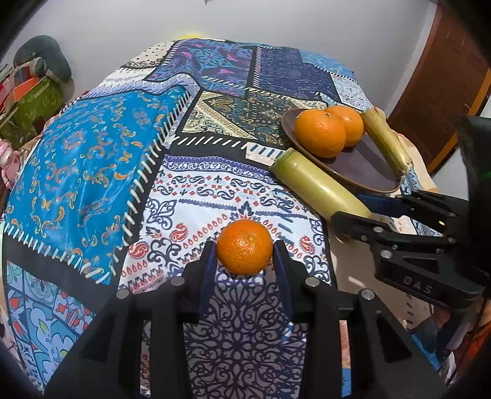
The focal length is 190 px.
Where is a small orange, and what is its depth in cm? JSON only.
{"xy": [244, 244], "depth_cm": 10.4}
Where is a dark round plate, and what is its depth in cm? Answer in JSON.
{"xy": [360, 165], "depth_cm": 22.4}
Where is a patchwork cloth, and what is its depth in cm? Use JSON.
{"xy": [142, 169], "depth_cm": 14.9}
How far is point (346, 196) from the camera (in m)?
0.153
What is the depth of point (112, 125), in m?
0.166
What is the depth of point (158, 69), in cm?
27.0
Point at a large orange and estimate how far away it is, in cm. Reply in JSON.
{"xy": [321, 132], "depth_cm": 17.8}
